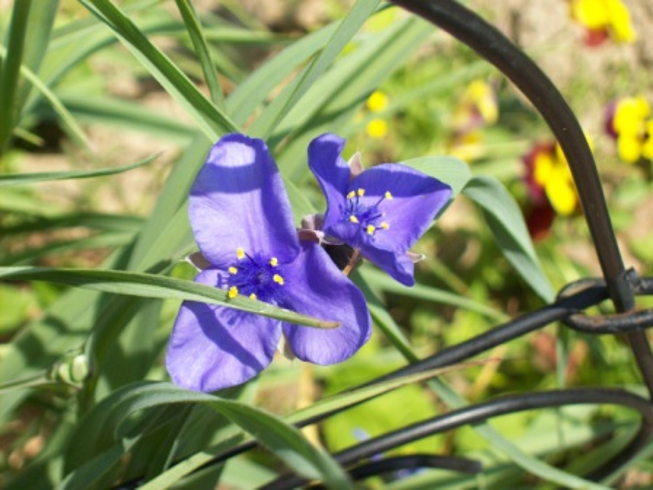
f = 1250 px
width across the purple flower pair: 7.3 centimetres
the flower petal located at (241, 203) physical width: 2.7 centimetres
real length of the flower center located at (257, 277): 1.5 centimetres
